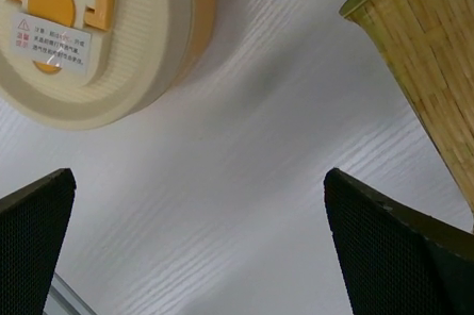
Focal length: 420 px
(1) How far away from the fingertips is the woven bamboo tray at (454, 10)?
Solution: 12.4 cm
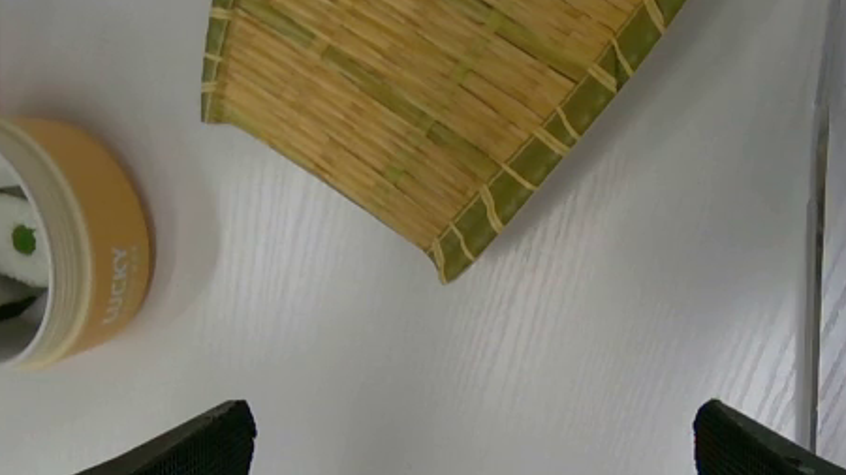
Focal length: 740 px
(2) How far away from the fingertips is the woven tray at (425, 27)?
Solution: 17.8 cm
